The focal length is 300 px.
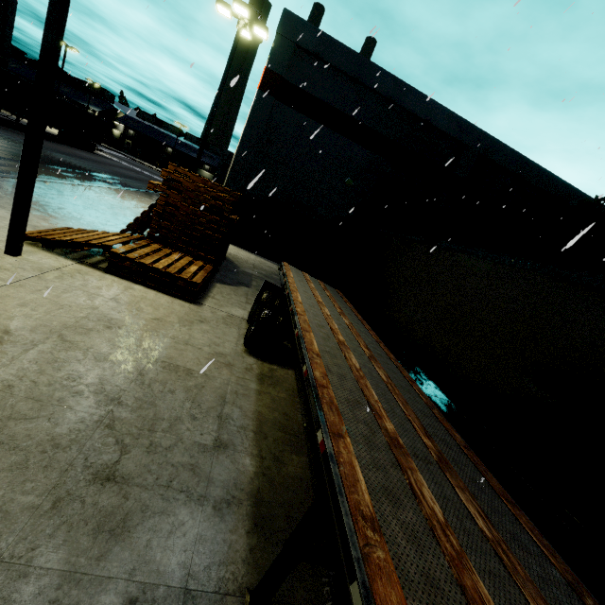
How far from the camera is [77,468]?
8.96ft

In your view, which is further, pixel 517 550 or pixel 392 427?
pixel 392 427

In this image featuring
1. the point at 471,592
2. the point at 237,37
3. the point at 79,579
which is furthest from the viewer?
the point at 237,37

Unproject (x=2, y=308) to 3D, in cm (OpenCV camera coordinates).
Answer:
(-421, 9, 424)

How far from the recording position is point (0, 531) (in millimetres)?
2131

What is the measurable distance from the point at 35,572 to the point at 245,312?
20.3 feet

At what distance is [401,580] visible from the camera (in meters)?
1.49

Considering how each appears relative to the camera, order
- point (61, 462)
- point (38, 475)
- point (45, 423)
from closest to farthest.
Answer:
point (38, 475), point (61, 462), point (45, 423)

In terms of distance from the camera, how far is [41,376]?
3.47 metres

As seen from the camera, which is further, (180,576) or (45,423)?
(45,423)

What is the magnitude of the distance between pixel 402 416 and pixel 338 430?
4.08 ft

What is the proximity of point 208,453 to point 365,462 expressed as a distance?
6.78 ft

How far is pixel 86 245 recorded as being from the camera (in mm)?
6453

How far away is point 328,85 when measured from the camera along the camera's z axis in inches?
592

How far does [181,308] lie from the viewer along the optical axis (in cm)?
665

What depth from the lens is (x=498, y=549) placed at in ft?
6.79

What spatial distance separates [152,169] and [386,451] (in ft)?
215

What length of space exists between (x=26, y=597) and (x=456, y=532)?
9.13 ft

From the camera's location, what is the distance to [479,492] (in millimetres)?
2684

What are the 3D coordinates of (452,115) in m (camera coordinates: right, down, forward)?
(7.85, -9.78, 15.85)

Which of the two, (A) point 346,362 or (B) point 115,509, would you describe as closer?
(B) point 115,509

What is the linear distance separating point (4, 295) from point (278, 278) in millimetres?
9756

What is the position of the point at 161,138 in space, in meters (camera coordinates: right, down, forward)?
(-33.05, -38.36, 70.75)
